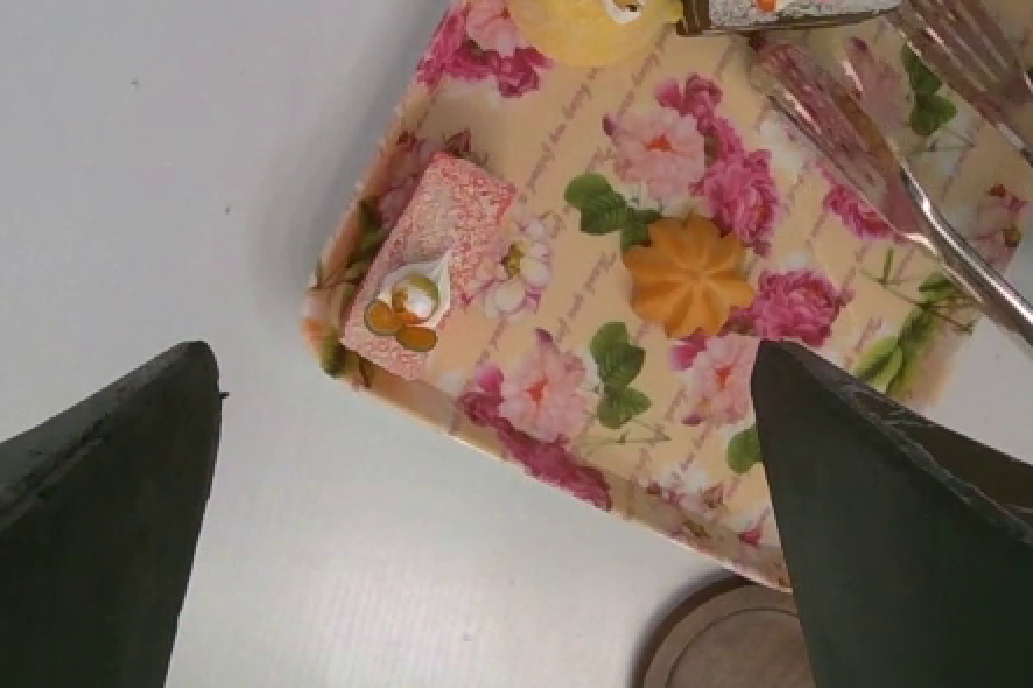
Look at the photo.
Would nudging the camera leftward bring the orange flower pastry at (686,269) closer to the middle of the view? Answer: No.
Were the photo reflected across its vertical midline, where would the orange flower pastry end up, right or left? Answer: Left.
